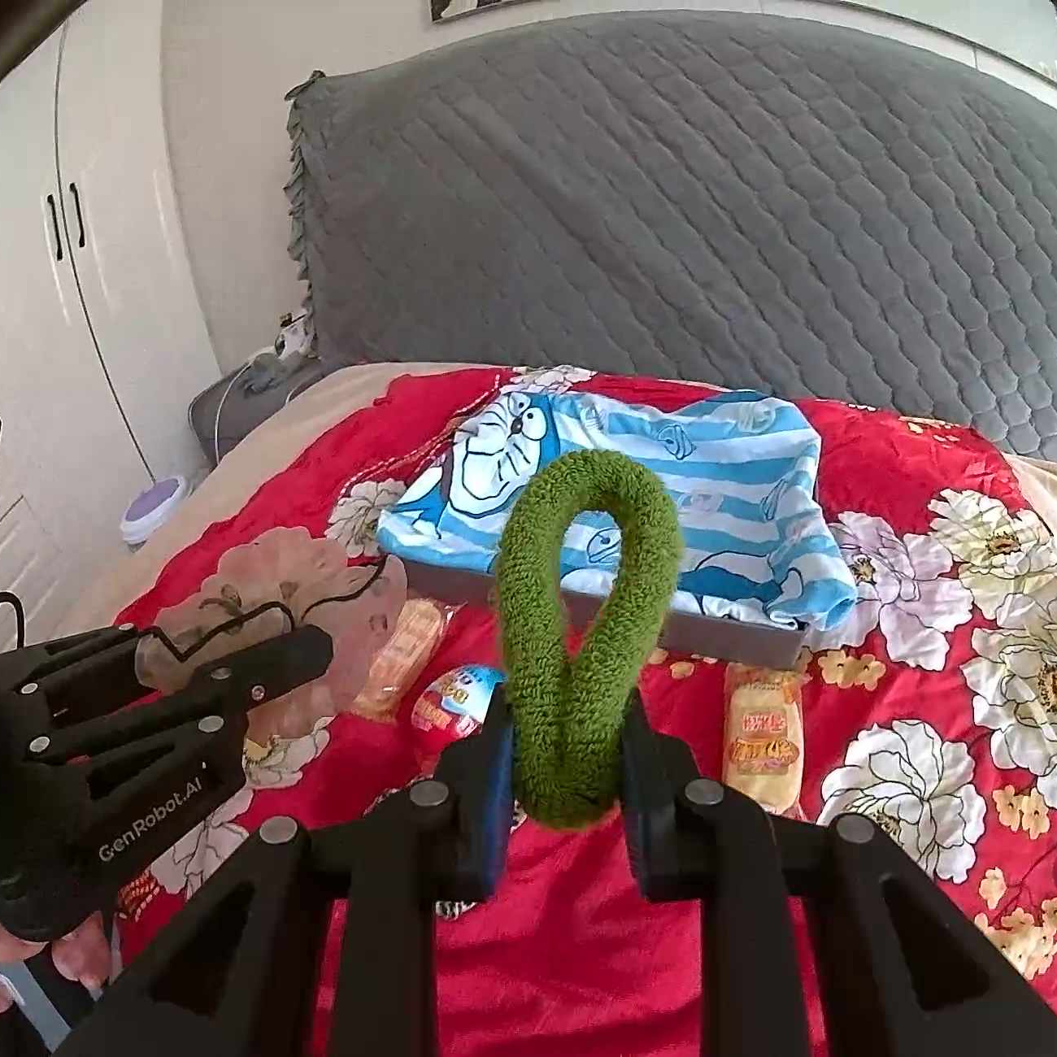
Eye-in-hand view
Estimate the distance that separates the fuzzy green scrunchie seen at (566, 702) and the quilted grey headboard cover seen at (787, 207). Answer in centimetres.
Answer: That's roughly 64.8cm.
What's the fuzzy green scrunchie's width? Answer in centimetres.
Answer: About 3.6cm across.
Camera distance of the fuzzy green scrunchie? Answer in centimetres.
Answer: Approximately 10.1cm.
